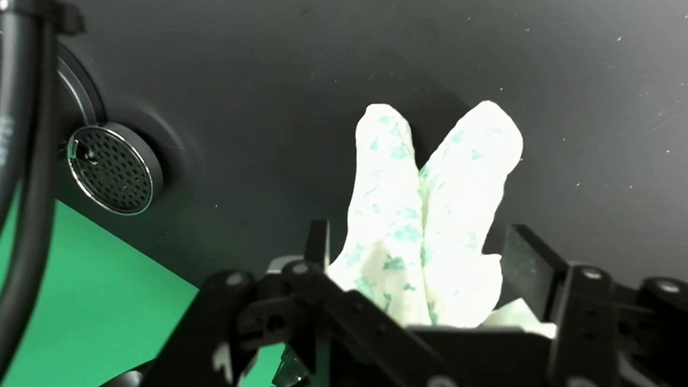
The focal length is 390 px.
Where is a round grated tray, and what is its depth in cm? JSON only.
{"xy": [113, 169], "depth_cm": 36.9}
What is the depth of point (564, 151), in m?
0.286
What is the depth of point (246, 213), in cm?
39.4
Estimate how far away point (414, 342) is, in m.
0.081
